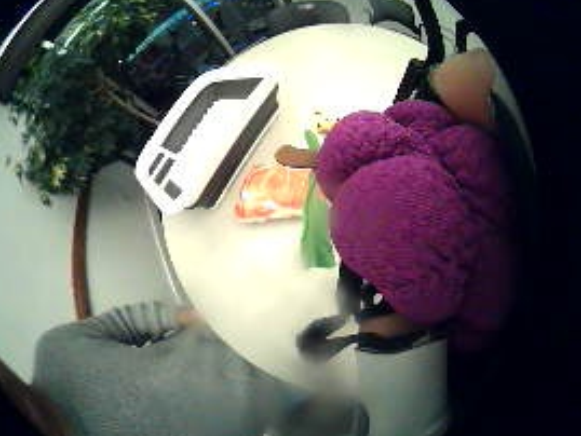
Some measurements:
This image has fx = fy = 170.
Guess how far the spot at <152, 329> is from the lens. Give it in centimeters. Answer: About 29.6 centimeters from the camera.
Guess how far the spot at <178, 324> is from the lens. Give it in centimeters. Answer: About 34.7 centimeters from the camera.
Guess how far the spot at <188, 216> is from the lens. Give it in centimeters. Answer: About 36.8 centimeters from the camera.
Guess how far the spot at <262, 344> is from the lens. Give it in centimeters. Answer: About 26.7 centimeters from the camera.
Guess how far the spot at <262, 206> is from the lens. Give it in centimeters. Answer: About 26.2 centimeters from the camera.
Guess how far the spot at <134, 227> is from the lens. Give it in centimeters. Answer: About 104.9 centimeters from the camera.
